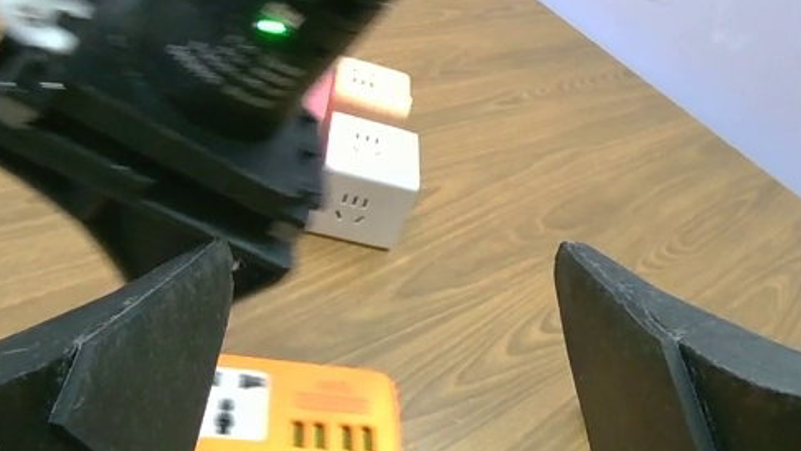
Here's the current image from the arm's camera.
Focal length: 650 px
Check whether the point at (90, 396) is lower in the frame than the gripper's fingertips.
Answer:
yes
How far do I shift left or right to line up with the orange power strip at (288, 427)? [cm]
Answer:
left 5.0 cm
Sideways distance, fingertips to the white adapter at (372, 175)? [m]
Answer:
left 0.021 m
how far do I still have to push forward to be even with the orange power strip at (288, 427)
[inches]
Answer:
0.4 in
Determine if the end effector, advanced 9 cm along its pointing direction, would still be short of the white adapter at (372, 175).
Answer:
yes
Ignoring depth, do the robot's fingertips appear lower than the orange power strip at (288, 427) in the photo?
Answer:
no
